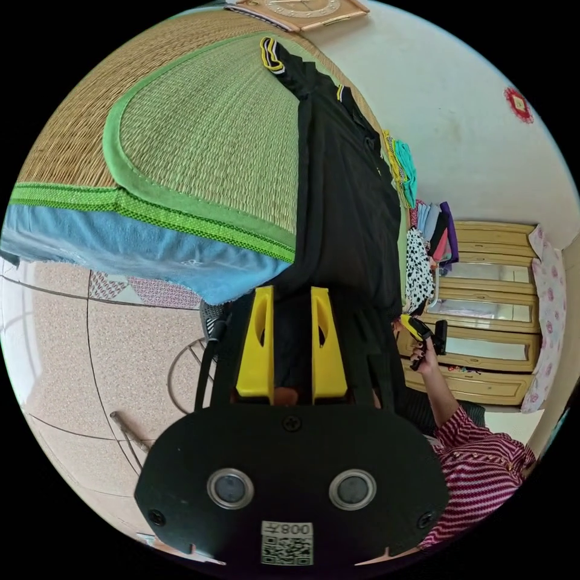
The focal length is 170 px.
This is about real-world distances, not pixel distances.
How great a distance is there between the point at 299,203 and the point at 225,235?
0.431 feet

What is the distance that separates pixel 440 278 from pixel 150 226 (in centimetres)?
231.7

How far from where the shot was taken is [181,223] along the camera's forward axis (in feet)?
0.411

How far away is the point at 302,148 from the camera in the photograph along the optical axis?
234 mm

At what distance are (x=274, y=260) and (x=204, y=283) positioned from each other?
0.231 m

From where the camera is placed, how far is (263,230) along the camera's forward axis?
18.5cm

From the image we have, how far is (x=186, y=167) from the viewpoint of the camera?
0.118 m

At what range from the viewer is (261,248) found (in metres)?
0.185

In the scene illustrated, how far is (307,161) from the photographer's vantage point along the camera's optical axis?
23.8cm

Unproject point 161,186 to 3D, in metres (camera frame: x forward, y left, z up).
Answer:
(0.106, 0.119, 0.097)

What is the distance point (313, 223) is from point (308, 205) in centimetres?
3.1

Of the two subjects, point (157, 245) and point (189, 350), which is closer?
point (157, 245)

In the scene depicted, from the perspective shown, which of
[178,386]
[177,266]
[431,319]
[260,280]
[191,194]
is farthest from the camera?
[431,319]

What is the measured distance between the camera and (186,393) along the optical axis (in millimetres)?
709

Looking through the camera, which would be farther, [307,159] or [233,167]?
[307,159]

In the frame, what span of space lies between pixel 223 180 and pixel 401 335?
7.140ft

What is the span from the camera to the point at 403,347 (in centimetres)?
170.9

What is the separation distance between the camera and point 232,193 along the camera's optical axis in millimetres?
155

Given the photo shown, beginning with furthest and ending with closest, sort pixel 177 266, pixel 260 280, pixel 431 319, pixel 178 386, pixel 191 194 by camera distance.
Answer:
pixel 431 319 → pixel 178 386 → pixel 260 280 → pixel 177 266 → pixel 191 194

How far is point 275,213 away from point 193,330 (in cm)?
78.7

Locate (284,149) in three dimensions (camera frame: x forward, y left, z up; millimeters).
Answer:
(208, 15, 225)

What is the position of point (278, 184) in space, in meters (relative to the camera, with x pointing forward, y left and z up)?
(0.199, 0.021, 0.146)

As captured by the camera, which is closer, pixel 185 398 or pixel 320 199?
pixel 320 199
